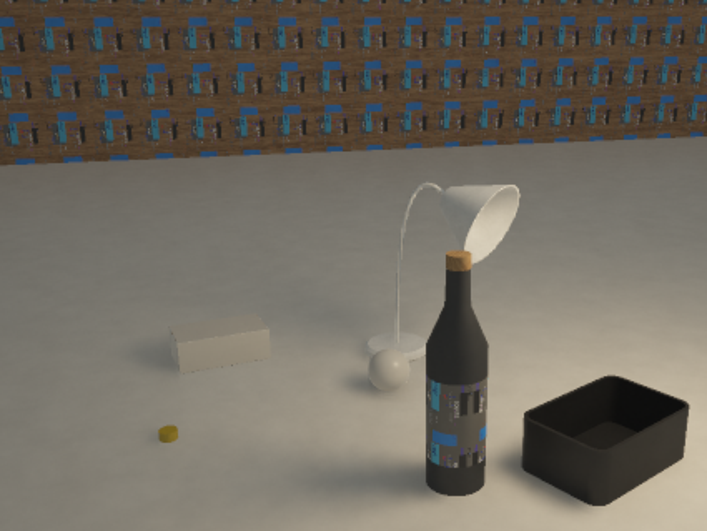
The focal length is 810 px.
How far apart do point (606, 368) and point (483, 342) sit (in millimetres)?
478

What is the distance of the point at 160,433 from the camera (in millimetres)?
1148

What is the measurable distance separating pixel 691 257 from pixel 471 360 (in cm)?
124.1

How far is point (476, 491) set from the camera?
1.00 meters

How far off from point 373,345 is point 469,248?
265mm

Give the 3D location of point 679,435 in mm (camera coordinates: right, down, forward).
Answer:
(428, 223, 1031)

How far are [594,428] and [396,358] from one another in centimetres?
31.6

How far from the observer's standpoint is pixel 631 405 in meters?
1.12

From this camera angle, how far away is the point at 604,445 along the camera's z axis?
42.83 inches

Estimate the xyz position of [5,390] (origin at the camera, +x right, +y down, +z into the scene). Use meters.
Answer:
(-0.553, 0.200, 1.336)

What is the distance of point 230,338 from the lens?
4.559 feet

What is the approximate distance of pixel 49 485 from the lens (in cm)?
105.5

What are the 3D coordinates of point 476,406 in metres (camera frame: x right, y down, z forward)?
(0.148, 0.170, 0.961)

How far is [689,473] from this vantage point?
3.333 feet

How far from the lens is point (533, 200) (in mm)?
2621

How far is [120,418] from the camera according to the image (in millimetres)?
1226

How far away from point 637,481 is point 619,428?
0.15 meters

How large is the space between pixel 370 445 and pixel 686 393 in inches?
20.29
